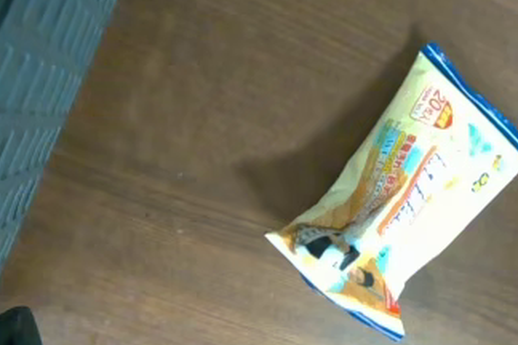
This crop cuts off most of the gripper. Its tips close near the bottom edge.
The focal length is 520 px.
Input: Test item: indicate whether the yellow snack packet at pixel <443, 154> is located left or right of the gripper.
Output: Right.
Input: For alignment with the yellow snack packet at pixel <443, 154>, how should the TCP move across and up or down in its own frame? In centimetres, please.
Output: 11cm to the right, 11cm down.
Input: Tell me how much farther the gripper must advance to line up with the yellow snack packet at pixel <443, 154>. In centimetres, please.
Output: Approximately 30cm.
